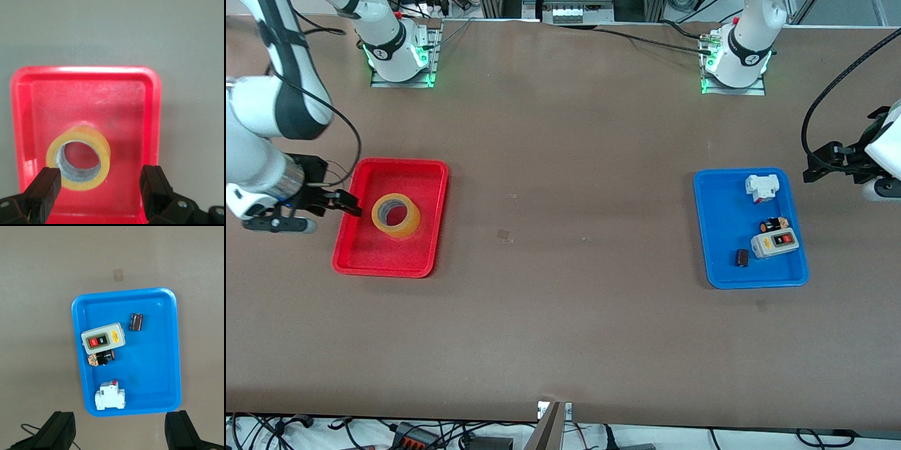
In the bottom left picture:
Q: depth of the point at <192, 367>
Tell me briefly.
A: About 0.547 meters from the camera.
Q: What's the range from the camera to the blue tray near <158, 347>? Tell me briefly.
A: About 0.550 meters from the camera.
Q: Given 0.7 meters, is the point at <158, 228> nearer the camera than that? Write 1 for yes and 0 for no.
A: 1
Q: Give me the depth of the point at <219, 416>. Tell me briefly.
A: Approximately 0.559 meters.
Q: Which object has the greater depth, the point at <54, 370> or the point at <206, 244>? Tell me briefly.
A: The point at <54, 370>, I'd say.
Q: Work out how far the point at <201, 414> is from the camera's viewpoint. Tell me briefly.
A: Roughly 0.565 meters from the viewpoint.
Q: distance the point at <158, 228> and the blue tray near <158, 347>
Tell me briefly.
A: roughly 0.301 meters
